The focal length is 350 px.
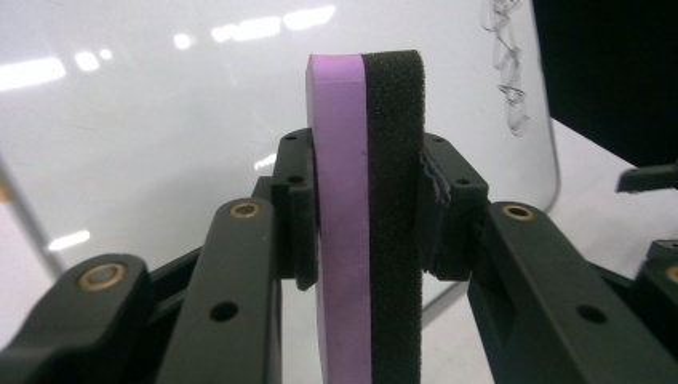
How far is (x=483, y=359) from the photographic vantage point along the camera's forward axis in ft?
0.891

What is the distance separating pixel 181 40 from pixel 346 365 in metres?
0.170

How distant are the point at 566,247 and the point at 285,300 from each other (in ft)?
0.548

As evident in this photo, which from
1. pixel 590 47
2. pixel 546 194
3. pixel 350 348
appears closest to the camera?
pixel 350 348

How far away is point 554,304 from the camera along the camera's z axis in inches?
2.15

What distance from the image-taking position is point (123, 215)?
166 mm

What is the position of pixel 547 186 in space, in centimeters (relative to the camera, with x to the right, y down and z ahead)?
(21.4, -0.6, 35.4)

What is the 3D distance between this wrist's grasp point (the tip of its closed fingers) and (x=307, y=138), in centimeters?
1.9

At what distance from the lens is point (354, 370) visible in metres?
0.114

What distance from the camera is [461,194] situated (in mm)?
82

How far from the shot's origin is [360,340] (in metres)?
0.111

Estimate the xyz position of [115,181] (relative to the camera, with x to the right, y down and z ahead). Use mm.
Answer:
(-106, -5, 164)

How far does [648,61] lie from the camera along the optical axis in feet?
3.094

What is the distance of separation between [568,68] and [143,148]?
4.118 ft

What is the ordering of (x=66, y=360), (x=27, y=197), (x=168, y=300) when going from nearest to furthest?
1. (x=66, y=360)
2. (x=168, y=300)
3. (x=27, y=197)

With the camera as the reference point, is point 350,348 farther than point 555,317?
Yes

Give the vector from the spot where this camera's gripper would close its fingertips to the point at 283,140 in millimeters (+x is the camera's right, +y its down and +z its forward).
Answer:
(-22, -12, 1)

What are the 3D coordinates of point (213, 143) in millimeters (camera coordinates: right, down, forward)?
(-68, -26, 186)

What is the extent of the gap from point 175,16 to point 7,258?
0.866ft

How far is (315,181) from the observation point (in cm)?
10.1

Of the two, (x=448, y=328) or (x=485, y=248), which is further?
(x=448, y=328)

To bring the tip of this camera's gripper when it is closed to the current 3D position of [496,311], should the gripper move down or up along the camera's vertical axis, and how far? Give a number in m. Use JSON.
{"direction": "down", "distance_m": 0.030}

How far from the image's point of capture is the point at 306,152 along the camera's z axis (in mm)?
99

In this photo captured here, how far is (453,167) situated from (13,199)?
177mm

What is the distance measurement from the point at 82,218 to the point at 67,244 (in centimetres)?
1.3

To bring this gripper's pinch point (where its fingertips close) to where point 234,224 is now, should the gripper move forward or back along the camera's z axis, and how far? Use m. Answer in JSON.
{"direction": "back", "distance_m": 0.035}

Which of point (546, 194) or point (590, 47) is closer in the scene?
point (546, 194)
